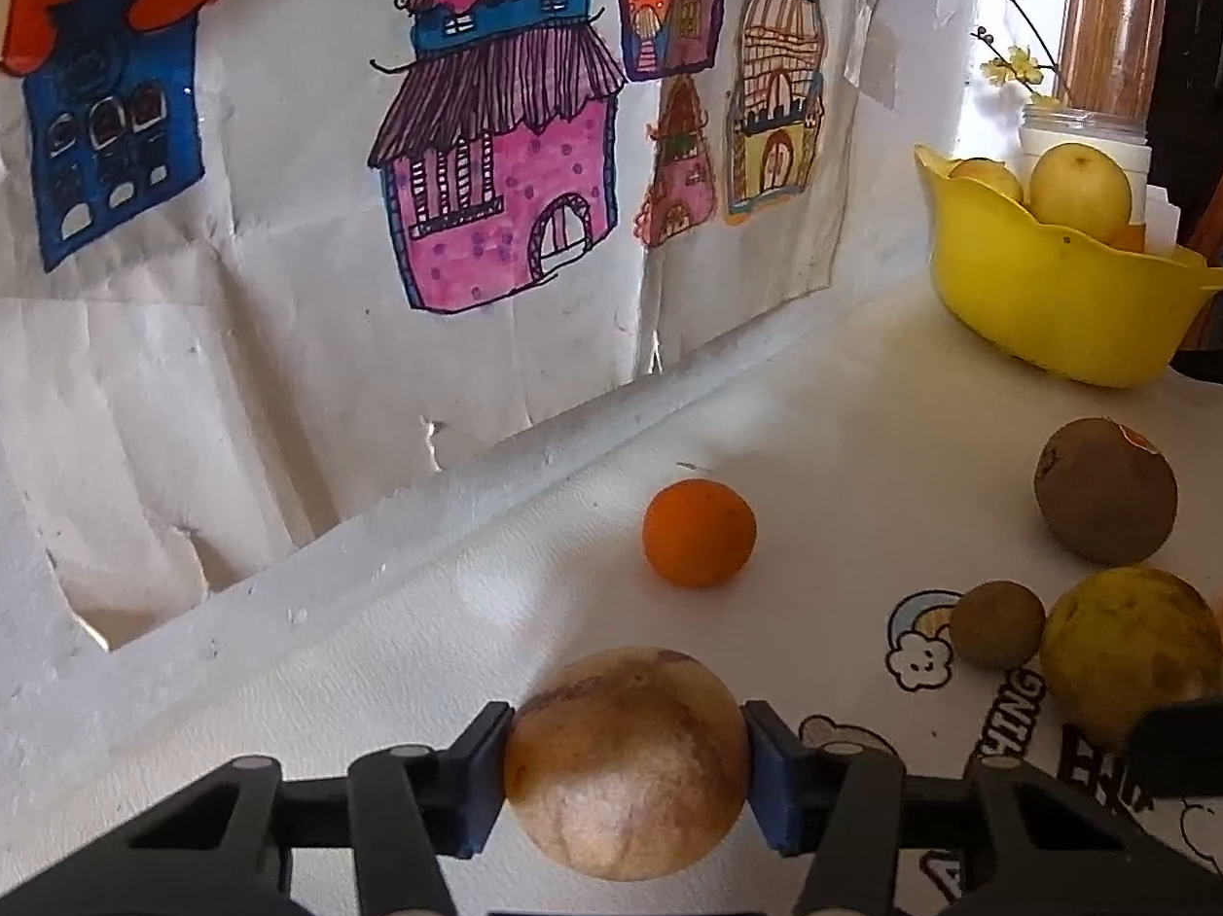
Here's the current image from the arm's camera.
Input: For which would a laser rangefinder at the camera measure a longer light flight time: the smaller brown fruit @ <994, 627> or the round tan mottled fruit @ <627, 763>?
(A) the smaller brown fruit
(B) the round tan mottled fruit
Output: A
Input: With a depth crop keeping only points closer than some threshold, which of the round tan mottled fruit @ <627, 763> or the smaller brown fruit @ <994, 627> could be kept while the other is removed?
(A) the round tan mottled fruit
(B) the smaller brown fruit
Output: A
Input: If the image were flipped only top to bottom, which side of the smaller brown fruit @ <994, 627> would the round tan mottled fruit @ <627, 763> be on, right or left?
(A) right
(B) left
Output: B
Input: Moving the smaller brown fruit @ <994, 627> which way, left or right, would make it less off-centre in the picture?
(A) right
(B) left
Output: B
